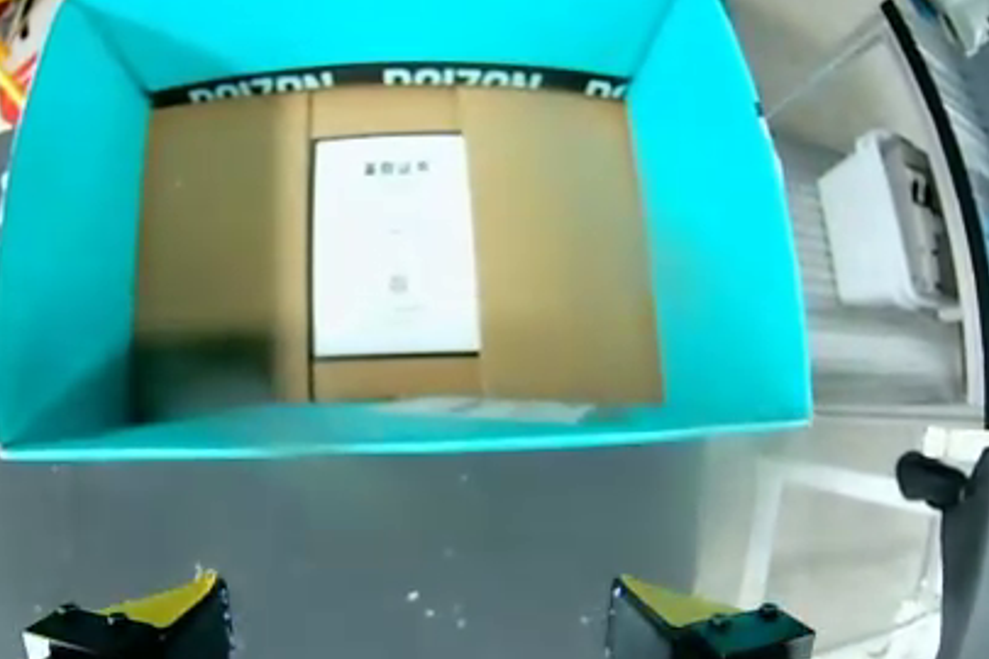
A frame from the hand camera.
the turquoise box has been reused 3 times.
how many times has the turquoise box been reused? it's been reused 3 times.
Quick one: is the white paper sheet at (394, 242) under 20 centimeters wide? yes
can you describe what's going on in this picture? an open turquoise box sits on a grey surface, with brown cardboard and a white rectangular item with small dark print inside it. two black and yellow gripper fingers poke in from the bottom edge. off to the right there's a pale floor area with a white bin-like container.
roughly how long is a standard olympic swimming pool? 50 metres
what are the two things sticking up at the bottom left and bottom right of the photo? they're the black and yellow fingers of a gripper.
What distance is the white paper sheet at (394, 242) from the camera at, in cm? Number only. 34.5
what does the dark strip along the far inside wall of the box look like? it's a black band with bold white capital letters repeated along it.
